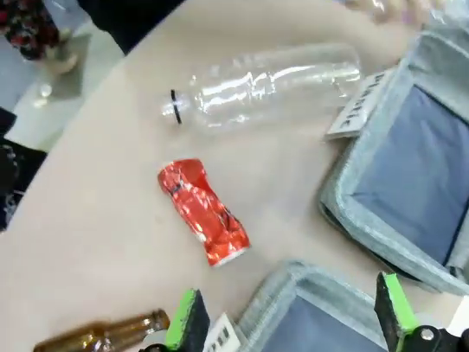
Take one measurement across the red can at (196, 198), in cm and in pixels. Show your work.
Physical span ≈ 11.9 cm
Endpoints: (173, 161), (233, 257)
Apparent span = √((233 − 173)² + (257 − 161)²) = 113 px
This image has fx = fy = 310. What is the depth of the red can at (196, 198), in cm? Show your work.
Distance from the camera = focal length × physical span / apparent span = 310 × 11.9 / 113 = 32.6 cm
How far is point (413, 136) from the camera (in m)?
0.41
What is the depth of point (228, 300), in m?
0.35
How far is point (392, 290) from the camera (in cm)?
12.9
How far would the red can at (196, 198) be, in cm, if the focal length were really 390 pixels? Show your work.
Distance from the camera = focal length × physical span / apparent span = 390 × 11.9 / 113 = 41.1 cm
